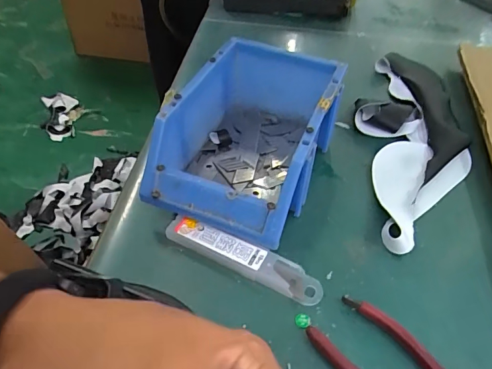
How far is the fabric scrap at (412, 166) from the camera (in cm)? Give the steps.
Edges: (375, 66), (413, 235)
True span ≈ 17.6 cm
Span in the image = √((413 − 375)² + (235 − 66)²) = 173 px
Focal length ≈ 410 px
Distance from the camera = focal length × true span / span in the image = 410 × 17.6 / 173 = 41.7 cm
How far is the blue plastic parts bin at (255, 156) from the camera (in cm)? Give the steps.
Edges: (274, 46), (206, 223)
True span ≈ 16.8 cm
Span in the image = √((274 − 206)² + (223 − 46)²) = 190 px
Distance from the camera = focal length × true span / span in the image = 410 × 16.8 / 190 = 36.3 cm
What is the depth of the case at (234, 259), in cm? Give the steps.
Edges: (170, 221), (323, 295)
True span ≈ 13.0 cm
Span in the image = √((323 − 170)² + (295 − 221)²) = 170 px
Distance from the camera = focal length × true span / span in the image = 410 × 13.0 / 170 = 31.4 cm
